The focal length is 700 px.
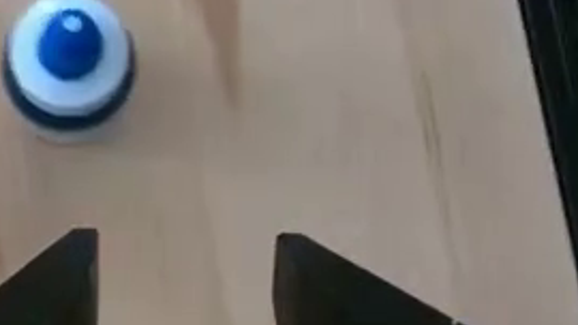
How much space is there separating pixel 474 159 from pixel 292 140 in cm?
7.8

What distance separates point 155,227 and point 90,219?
0.024 m

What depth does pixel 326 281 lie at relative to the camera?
0.088 metres

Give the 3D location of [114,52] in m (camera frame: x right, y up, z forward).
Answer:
(-0.039, 0.025, 0.152)

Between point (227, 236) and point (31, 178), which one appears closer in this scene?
point (31, 178)

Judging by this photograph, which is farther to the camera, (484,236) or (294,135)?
(484,236)

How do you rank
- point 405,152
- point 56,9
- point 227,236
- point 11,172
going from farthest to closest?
1. point 405,152
2. point 227,236
3. point 11,172
4. point 56,9

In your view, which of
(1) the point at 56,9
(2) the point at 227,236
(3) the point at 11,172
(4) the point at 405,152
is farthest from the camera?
(4) the point at 405,152

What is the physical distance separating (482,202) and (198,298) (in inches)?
4.90

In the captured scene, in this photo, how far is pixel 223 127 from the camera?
0.269m

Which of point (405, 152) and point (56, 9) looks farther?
point (405, 152)

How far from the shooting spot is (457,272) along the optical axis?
301 mm

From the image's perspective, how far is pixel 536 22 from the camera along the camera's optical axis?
12.52 inches

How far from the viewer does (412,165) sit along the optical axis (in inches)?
11.64

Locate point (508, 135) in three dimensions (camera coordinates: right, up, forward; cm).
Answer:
(8.8, 1.1, 31.1)

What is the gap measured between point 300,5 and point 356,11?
2.3 centimetres

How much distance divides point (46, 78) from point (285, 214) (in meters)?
0.142

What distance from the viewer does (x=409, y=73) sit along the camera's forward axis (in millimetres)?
297

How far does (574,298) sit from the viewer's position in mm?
320

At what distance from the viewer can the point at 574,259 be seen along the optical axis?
322 millimetres

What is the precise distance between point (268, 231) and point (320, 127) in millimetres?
46

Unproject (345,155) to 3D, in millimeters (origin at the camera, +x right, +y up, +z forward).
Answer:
(21, 3, 286)

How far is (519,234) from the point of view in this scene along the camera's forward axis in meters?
0.311
